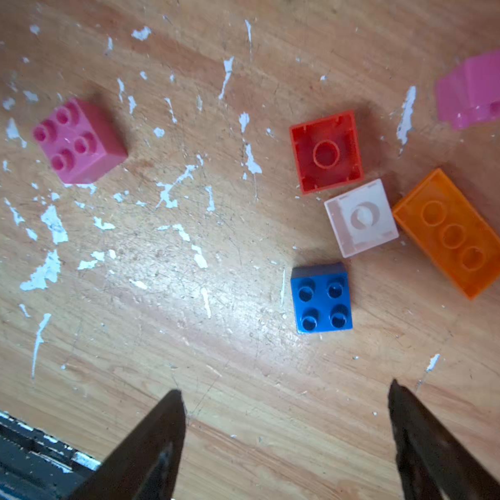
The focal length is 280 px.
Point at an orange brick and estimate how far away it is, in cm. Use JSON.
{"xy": [453, 232], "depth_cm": 15.3}
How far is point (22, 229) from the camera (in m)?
0.183
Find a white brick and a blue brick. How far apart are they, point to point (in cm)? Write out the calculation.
White brick: pixel (361, 218), depth ≈ 15.4 cm
Blue brick: pixel (321, 298), depth ≈ 15.7 cm
Difference in the image plane ≈ 4.7 cm
Depth difference = 15.7 - 15.4 = 0.3 cm
Straight-line distance = sqrt(difference in the image plane^2 + depth difference^2) = sqrt(4.7^2 + 0.3^2) = 4.7 cm
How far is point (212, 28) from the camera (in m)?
0.154
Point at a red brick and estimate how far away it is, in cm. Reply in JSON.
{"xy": [326, 150], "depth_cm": 14.4}
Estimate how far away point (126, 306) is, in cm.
18.7
